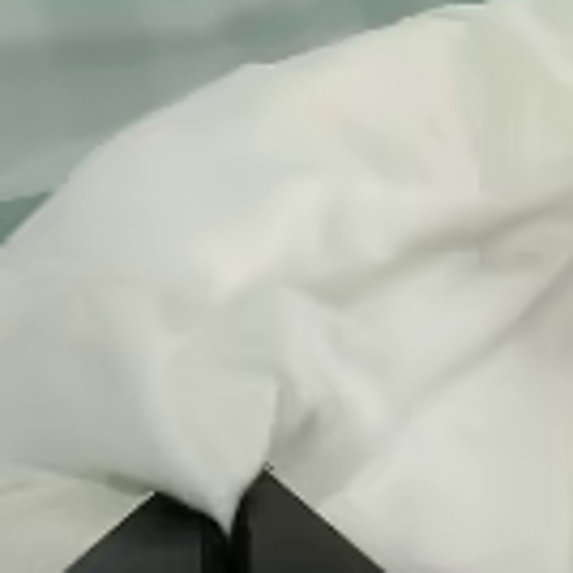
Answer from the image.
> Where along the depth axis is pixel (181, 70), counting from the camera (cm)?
40
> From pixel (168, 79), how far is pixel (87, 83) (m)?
0.04
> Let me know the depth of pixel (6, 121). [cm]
35
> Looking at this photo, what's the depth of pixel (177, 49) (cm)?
40
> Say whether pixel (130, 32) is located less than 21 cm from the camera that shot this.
No.
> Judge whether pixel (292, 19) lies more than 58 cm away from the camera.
No.
